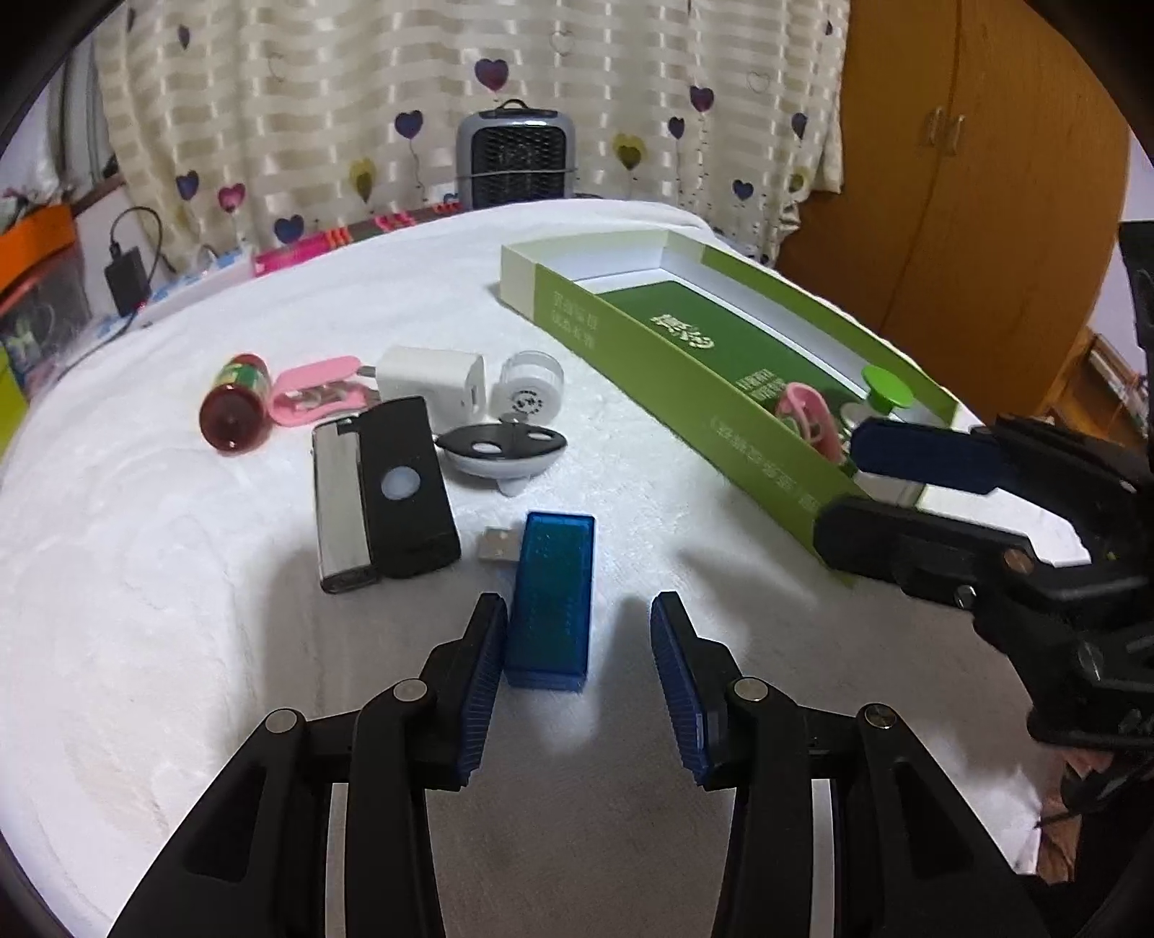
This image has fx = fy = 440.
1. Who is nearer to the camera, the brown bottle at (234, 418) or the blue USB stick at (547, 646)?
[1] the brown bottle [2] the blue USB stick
2
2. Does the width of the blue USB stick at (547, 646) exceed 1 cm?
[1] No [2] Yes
2
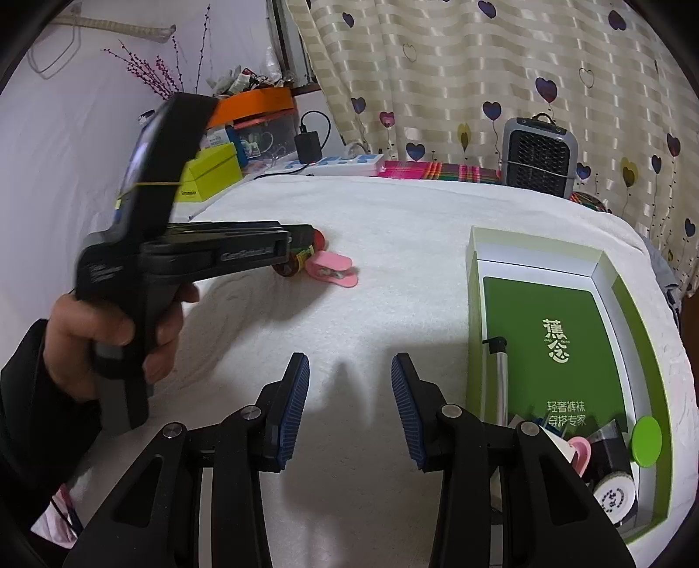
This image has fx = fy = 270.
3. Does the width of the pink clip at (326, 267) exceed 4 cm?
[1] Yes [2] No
2
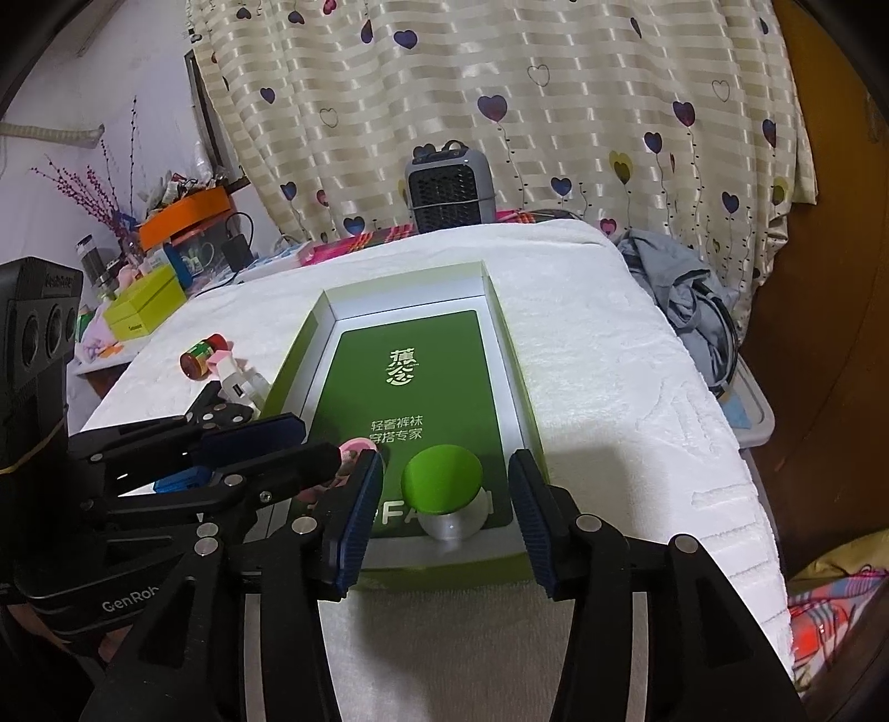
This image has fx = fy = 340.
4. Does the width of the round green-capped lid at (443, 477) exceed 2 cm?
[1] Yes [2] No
1
